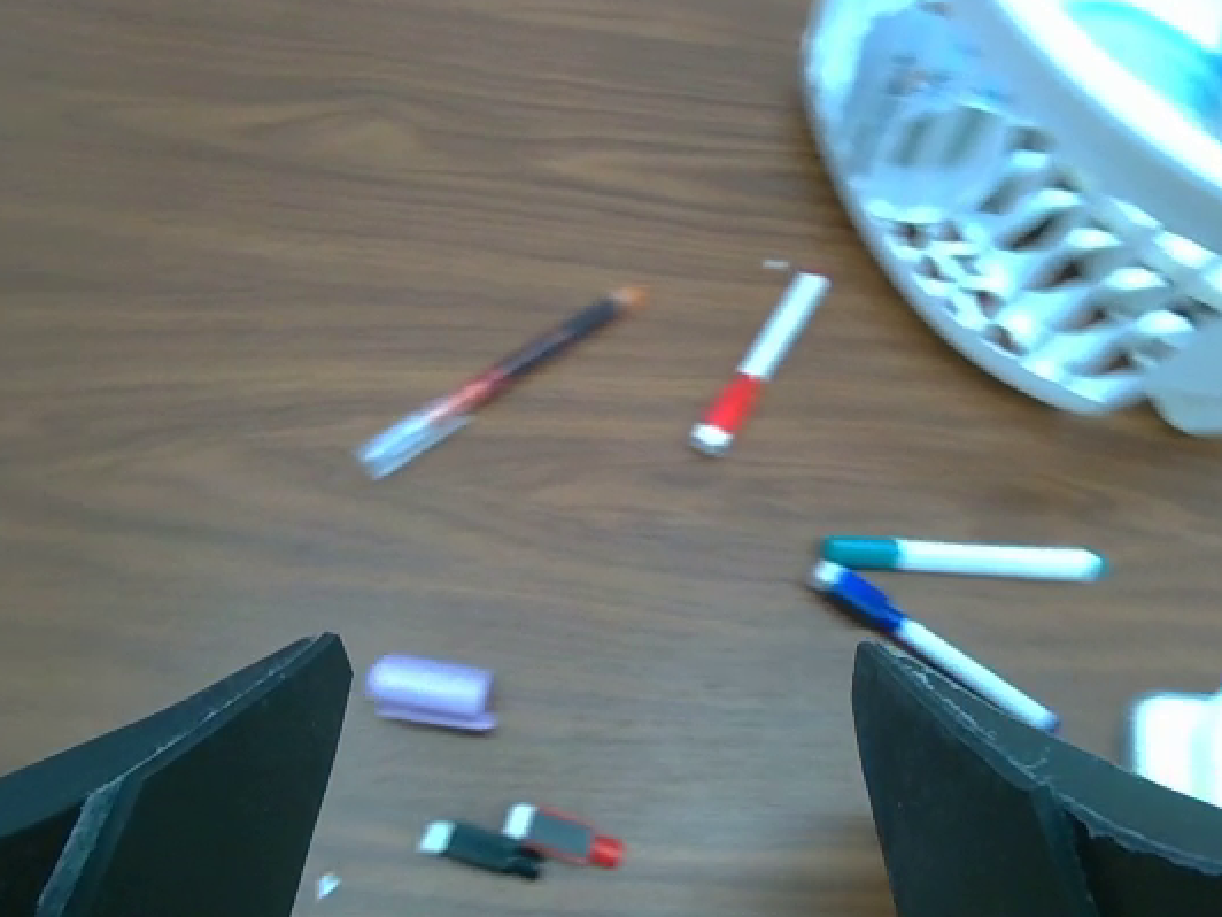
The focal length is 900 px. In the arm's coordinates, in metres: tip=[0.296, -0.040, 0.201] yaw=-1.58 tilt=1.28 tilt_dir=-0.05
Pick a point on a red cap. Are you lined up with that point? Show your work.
Red cap: pixel (609, 851)
Going straight down, the gripper lands at: (547, 805)
Error right in the image: about 0.022 m
Error up in the image: about -0.016 m
Image right, in the arm's axes = (cos(yaw), sin(yaw)) = (cos(-1.58), sin(-1.58)) = (-0.009, -1.000)
Image up, in the arm's axes = (-sin(yaw), cos(yaw)) = (1.000, -0.009)
Move = error right * image right + error up * image up = 0.022 * (-0.009, -1.000) + (-0.016) * (1.000, -0.009) = (-0.016, -0.022) m
New position = tip + move = (0.296, -0.040) + (-0.016, -0.022) = (0.280, -0.062) m
Length of the move = sqrt((-0.016)^2 + (-0.022)^2) = 0.027 m
Lined up (within 0.02 m)? 0.027 >= 0.02, so no
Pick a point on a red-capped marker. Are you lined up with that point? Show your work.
Red-capped marker: pixel (807, 288)
Going straight down, the gripper lands at: (547, 805)
Error right in the image: about 0.110 m
Error up in the image: about 0.229 m
Image right, in the arm's axes = (cos(yaw), sin(yaw)) = (cos(-1.58), sin(-1.58)) = (-0.009, -1.000)
Image up, in the arm's axes = (-sin(yaw), cos(yaw)) = (1.000, -0.009)
Move = error right * image right + error up * image up = 0.110 * (-0.009, -1.000) + 0.229 * (1.000, -0.009) = (0.228, -0.112) m
New position = tip + move = (0.296, -0.040) + (0.228, -0.112) = (0.524, -0.152) m
Length of the move = sqrt(0.228^2 + (-0.112)^2) = 0.254 m
Lined up (within 0.02 m)? 0.254 >= 0.02, so no
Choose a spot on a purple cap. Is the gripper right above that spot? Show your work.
Purple cap: pixel (414, 690)
Going straight down, the gripper lands at: (547, 805)
Error right in the image: about -0.047 m
Error up in the image: about 0.035 m
Image right, in the arm's axes = (cos(yaw), sin(yaw)) = (cos(-1.58), sin(-1.58)) = (-0.009, -1.000)
Image up, in the arm's axes = (-sin(yaw), cos(yaw)) = (1.000, -0.009)
Move = error right * image right + error up * image up = -0.047 * (-0.009, -1.000) + 0.035 * (1.000, -0.009) = (0.035, 0.047) m
New position = tip + move = (0.296, -0.040) + (0.035, 0.047) = (0.331, 0.007) m
Length of the move = sqrt(0.035^2 + 0.047^2) = 0.059 m
Lined up (within 0.02 m)? 0.059 >= 0.02, so no
